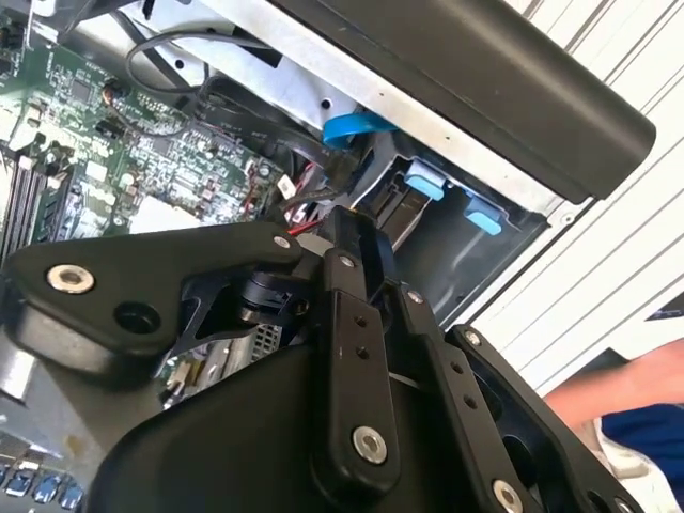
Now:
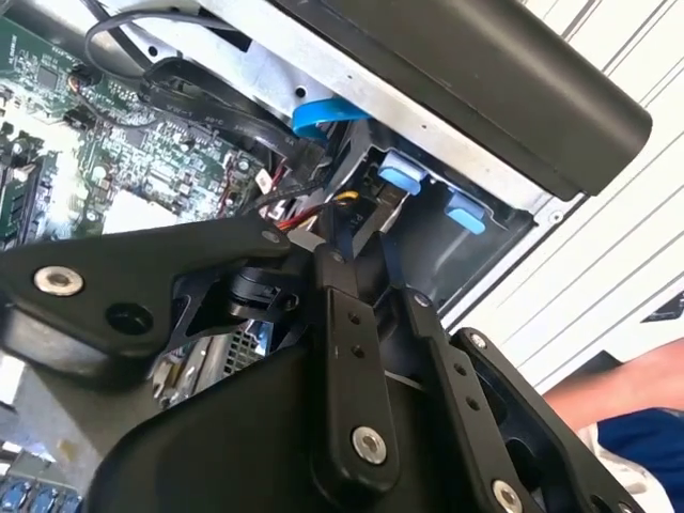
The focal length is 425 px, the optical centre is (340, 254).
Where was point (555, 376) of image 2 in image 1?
[564, 372]
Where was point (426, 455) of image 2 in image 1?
on the gripper
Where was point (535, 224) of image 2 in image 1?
[549, 226]
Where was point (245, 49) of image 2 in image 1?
[275, 65]
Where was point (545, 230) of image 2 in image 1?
[557, 231]
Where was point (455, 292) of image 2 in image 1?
[473, 289]
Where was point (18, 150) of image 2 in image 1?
[51, 159]
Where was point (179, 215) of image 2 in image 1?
[201, 219]
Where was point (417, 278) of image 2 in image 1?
[435, 276]
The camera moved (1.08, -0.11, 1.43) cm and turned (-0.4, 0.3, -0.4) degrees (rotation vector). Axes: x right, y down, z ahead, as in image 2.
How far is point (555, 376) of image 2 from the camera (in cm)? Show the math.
Match in image 1: (564, 372)
Lens distortion: small
Without the rotation = (564, 372) rotated by (0.4, -0.3, 0.4) degrees = (560, 370)
Shift in y = 370 − 376 = -6 px, too small to triangulate
Depth ≈ 45.3 cm
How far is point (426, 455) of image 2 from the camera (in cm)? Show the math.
Match in image 1: it moves with the camera, so can't triangulate
Depth ≈ 7.9 cm
